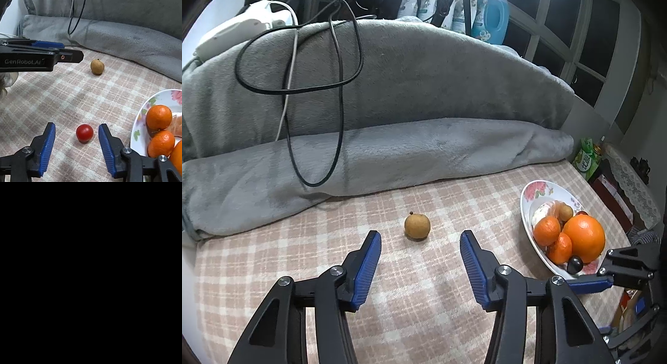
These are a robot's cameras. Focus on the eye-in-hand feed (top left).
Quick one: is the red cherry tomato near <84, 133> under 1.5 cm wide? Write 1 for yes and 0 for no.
0
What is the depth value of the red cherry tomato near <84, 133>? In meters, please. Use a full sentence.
The distance between the lens and the red cherry tomato near <84, 133> is 0.165 m.
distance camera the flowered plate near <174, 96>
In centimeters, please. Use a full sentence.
The camera sees the flowered plate near <174, 96> at a depth of 15.9 cm.
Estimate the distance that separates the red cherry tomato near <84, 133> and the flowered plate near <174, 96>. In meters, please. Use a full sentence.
The actual distance between the red cherry tomato near <84, 133> and the flowered plate near <174, 96> is close to 0.159 m.
